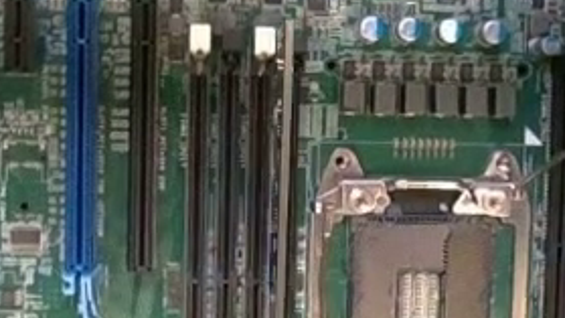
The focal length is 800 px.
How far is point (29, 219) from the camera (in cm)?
26.8
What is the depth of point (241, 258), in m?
0.270
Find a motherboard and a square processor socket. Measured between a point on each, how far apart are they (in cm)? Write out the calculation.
Motherboard: at (88, 136), depth ≈ 26.1 cm
Square processor socket: at (422, 272), depth ≈ 27.4 cm
Gap across the image ≈ 12.2 cm
Depth gap = 27.4 − 26.1 = 1.3 cm
Straight-line distance = √(gap across the image² + depth gap²) = √(12.2² + 1.3²) = 12.3 cm
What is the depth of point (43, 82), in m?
0.267
